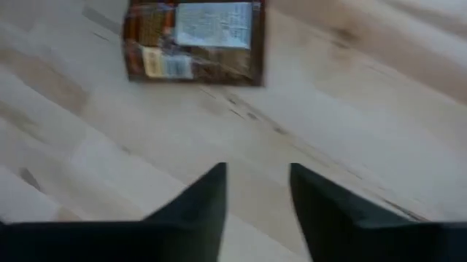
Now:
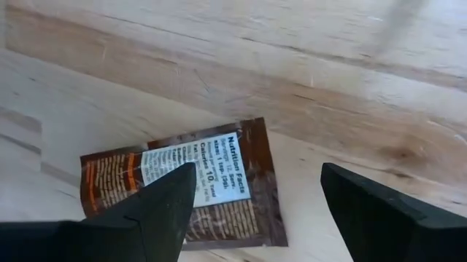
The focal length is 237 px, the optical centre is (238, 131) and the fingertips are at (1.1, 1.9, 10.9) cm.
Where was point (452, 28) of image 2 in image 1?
out of view
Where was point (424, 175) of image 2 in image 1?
[355, 47]
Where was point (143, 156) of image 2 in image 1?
[179, 6]
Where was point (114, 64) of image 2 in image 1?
out of view
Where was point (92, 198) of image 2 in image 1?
[133, 34]
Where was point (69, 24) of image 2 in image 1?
out of view
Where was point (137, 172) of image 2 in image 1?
[172, 17]
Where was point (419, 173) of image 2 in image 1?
[353, 46]
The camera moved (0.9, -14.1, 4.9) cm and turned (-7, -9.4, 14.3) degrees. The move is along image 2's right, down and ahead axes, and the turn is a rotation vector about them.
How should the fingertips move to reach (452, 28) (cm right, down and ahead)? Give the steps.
In image 1: out of view, so can't triangulate
Depth by eye ≈ 10.5 cm
Right of the camera = (x - centre x) · depth / focal length = (452 - 238) · 10.5 / 237 = 9.5 cm
Down from the camera = (y - centre y) · depth / focal length = (28 - 131) · 10.5 / 237 = -4.6 cm
From the fingertips = (right, down, depth) - fingertips = (9.5, -4.6, 10.5) - (1.1, 1.9, 10.9) = (8.4, -6.5, -0.4) cm
Would closing now pinch that exact spot? no
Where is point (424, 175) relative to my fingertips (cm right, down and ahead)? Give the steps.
In image 1: (355, 47)
Lens distortion: small
Corrected for the turn = (355, 47) rotated by (7, 9.4, -14.3) degrees = (384, -34)
Shift in y = -34 - 175 = -209 px
Pixels from centre = -34 - 131 = -165 px
Depth = (focal length · move down - pixels from centre · move ahead) / shift = (237 · (-14.1) - (-165) · 4.9) / (-209) = (-3341.7 - (-808.5)) / (-209) = -2533.2 / (-209) = 12.1 cm
Right of the camera = (x - centre x) · depth / focal length = (424 - 238) · 12.1 / 237 = 9.5 cm
Down from the camera = (y - centre y) · depth / focal length = (175 - 131) · 12.1 / 237 = 2.2 cm
From the fingertips = (right, down, depth) - fingertips = (9.5, 2.2, 12.1) - (1.1, 1.9, 10.9) = (8.4, 0.3, 1.2) cm
Would closing now pinch that exact spot? no
